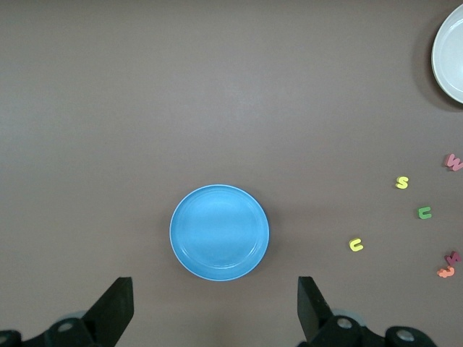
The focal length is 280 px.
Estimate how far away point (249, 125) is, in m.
0.555
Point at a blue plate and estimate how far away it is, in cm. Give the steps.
Position in the image: (219, 224)
Edge pixels: (170, 232), (268, 232)
Apparent span = 268 - 170 = 98 px
True span ≈ 19.7 cm
Distance from the camera = focal length × true span / apparent span = 280 × 19.7 / 98 = 56.3 cm
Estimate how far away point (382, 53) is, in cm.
53.2
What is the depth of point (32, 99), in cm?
56.2
